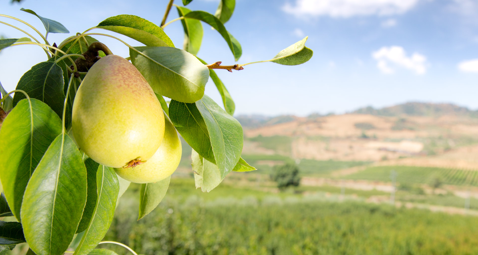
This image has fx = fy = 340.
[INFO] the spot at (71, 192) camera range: 22.1 centimeters
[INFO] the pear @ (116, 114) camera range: 23.5 centimeters
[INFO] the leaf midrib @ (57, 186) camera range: 22.0 centimeters
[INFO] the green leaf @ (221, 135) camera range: 28.1 centimeters
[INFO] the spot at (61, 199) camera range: 21.9 centimeters
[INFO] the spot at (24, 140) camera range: 22.3 centimeters
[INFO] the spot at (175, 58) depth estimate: 26.8 centimeters
